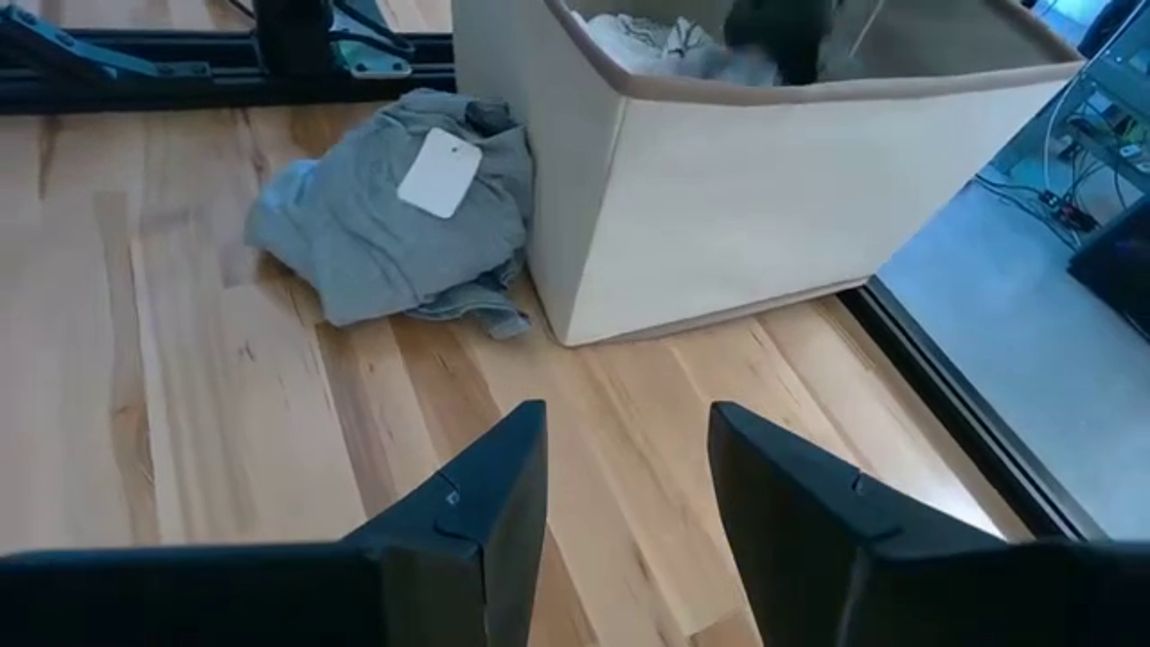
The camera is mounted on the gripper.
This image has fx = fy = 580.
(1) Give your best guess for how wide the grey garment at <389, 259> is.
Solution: I'd estimate 0.168 meters.
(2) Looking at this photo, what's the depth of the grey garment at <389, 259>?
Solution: 0.335 meters from the camera.
